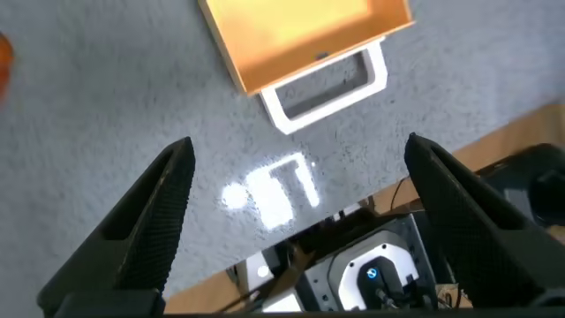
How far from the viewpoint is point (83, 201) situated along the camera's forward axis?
12.00 inches

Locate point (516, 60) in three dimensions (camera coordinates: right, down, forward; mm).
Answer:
(352, -143, 415)

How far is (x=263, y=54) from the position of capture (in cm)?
32.6

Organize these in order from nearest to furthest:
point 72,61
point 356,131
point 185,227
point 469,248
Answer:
point 469,248, point 72,61, point 185,227, point 356,131

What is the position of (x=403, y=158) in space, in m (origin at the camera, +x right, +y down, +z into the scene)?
(0.175, 0.001, 0.395)

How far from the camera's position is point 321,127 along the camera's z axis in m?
0.358

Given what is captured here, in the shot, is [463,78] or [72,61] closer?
[72,61]

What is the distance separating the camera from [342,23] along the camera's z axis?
34.2 centimetres

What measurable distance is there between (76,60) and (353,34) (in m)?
0.305

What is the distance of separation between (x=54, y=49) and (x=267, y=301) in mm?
390

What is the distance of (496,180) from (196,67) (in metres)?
0.500

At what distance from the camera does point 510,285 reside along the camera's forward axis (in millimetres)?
66

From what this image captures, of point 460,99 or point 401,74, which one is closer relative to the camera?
point 401,74

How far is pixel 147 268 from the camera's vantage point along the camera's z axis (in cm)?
7.6

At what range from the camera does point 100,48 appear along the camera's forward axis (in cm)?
28.6

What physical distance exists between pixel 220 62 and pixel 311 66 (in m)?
0.105

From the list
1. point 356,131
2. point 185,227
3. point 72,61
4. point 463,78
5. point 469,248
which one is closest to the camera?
point 469,248

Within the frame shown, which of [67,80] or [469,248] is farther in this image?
[67,80]

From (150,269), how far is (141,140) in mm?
263

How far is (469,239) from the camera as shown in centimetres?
8.0

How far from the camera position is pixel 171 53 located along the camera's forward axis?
303 mm

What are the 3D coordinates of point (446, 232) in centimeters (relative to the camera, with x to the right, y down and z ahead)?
(5.5, 2.4, 9.1)

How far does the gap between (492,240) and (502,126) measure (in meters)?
0.470
